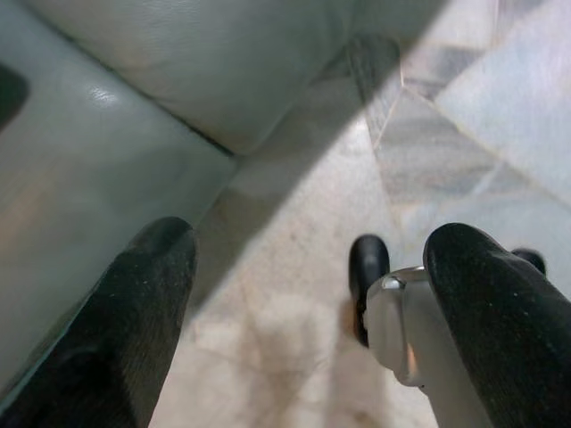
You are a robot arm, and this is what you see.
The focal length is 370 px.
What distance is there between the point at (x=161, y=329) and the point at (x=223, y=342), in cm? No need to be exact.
approximately 64 centimetres
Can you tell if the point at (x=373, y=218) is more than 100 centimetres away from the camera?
no
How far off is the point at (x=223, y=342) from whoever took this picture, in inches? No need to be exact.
approximately 27 inches
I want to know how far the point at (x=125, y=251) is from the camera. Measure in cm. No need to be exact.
approximately 8 centimetres
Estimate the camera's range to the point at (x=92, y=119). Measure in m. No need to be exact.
approximately 0.23 metres
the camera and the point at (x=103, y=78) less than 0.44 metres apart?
yes
